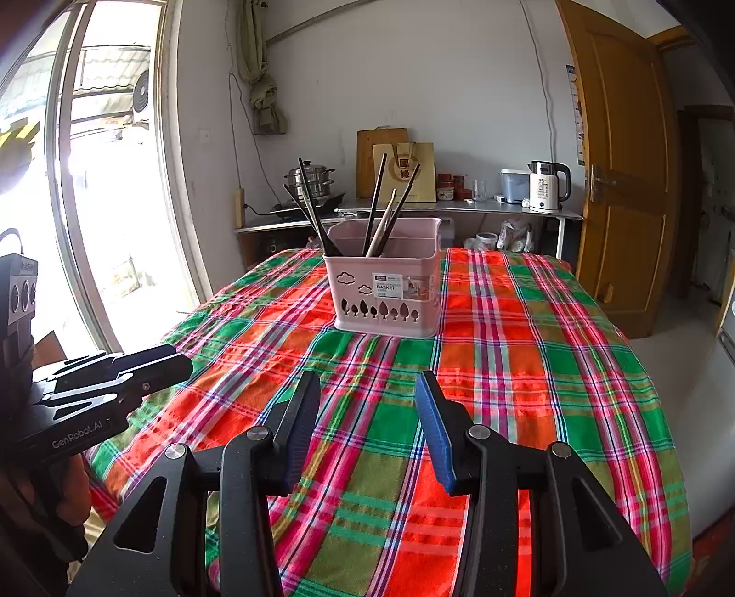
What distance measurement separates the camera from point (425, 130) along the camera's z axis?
4.637 ft

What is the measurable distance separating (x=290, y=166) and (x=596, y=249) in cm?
192.3

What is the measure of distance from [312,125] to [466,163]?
39.98 inches

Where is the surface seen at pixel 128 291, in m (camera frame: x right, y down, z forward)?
(-3.286, -0.235, 2.890)

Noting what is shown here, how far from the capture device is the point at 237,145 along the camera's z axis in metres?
1.358

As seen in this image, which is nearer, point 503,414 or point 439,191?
point 503,414

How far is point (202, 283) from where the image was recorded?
4.622 ft

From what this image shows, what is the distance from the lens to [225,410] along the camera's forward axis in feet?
0.912

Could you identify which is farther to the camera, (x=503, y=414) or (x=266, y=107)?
(x=266, y=107)

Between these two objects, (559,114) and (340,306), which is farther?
(559,114)

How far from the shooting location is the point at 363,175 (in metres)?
1.600

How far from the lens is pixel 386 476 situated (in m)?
0.202

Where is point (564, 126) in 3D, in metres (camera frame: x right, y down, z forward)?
(1.197, -1.098, 1.110)

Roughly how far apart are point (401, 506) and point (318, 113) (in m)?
1.974

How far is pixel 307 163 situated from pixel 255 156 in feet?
1.335

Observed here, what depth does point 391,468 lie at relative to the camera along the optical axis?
0.686 ft

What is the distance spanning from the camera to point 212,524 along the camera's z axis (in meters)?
0.154
